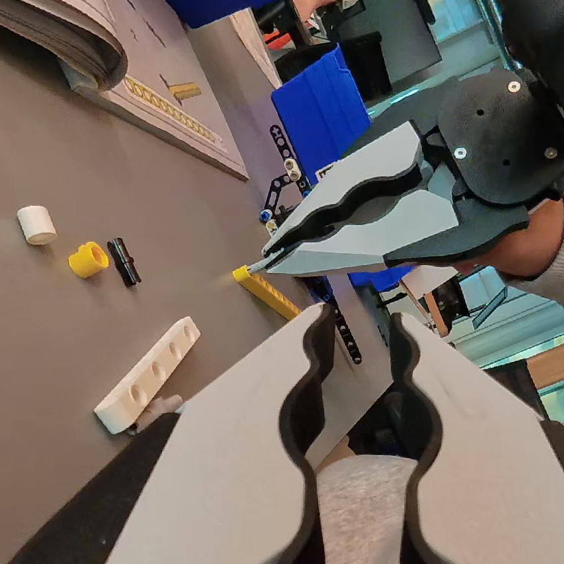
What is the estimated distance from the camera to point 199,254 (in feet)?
0.88

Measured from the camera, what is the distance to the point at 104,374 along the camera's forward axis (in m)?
0.16

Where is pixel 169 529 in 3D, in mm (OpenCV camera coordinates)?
(-15, 34, 73)

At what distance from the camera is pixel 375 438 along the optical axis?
529 millimetres

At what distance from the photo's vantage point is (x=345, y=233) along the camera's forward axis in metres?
0.28

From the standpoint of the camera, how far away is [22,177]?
0.17m

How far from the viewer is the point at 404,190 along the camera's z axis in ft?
0.94

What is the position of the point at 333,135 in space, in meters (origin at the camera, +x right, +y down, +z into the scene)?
(0.071, -0.175, 0.699)

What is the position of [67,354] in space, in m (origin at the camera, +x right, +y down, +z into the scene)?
(-0.055, 0.021, 0.152)

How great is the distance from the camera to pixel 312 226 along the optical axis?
29.1 cm

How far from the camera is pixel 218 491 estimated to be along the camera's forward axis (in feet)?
0.26

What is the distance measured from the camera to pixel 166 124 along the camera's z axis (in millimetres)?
296
